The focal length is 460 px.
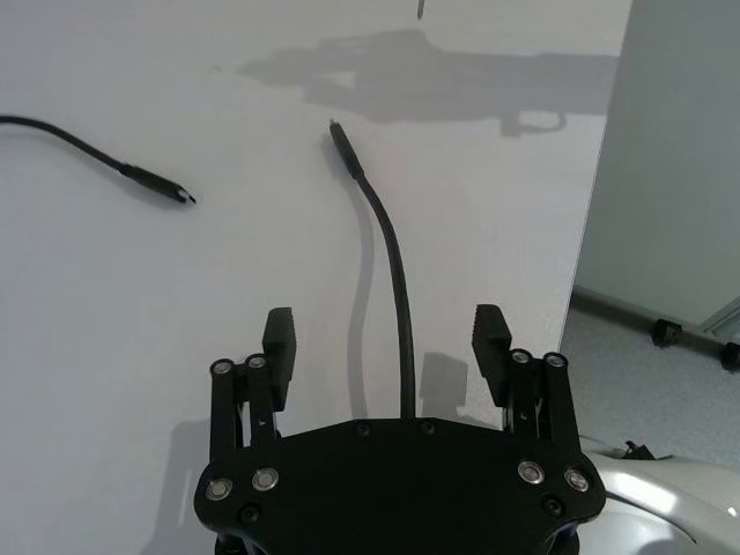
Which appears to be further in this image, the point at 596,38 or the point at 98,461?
the point at 596,38

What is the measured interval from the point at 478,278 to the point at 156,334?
0.142 m

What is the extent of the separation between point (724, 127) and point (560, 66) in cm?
54.6

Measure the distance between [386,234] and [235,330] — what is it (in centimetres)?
7.9

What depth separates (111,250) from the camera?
21.7 cm

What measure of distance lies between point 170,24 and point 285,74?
0.113 m

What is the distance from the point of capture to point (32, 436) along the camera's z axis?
7.06 inches

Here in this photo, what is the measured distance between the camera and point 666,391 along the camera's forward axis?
3.300 feet

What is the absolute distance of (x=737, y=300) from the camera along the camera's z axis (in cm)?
90.0

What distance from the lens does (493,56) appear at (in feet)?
0.955

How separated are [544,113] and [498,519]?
0.759 ft

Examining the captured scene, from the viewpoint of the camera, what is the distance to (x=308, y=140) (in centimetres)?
25.1

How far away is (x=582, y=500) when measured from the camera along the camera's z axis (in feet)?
0.313

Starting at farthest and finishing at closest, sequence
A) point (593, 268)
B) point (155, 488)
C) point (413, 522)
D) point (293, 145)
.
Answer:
point (593, 268) > point (293, 145) > point (155, 488) > point (413, 522)

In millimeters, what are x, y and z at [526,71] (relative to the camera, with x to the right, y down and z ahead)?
(98, -130, 281)

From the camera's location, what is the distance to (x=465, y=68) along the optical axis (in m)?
0.284

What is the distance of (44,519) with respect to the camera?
0.536 feet

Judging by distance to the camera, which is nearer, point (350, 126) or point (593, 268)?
point (350, 126)

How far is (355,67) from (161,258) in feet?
0.561

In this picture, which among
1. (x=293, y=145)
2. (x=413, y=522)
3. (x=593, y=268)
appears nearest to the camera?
(x=413, y=522)

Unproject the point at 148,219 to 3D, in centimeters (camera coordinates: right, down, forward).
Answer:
(-10.9, -3.0, 22.4)

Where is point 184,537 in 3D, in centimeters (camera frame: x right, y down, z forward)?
(-6.5, 9.1, 16.0)

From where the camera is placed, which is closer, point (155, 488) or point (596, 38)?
point (155, 488)
